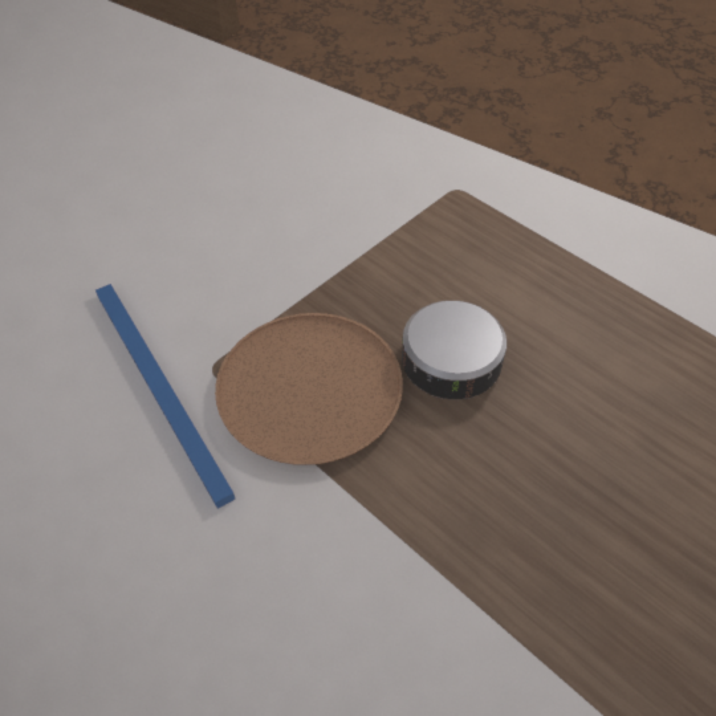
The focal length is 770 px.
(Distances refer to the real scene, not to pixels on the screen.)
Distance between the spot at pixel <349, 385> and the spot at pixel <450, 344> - 3.5 in
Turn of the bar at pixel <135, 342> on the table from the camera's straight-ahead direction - 31°
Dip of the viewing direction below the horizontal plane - 52°
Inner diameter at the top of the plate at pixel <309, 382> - 5.8 in
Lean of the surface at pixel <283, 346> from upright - 90°
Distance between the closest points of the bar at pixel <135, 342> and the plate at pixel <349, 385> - 0.8 in
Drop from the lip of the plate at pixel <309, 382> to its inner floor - 0.3 in
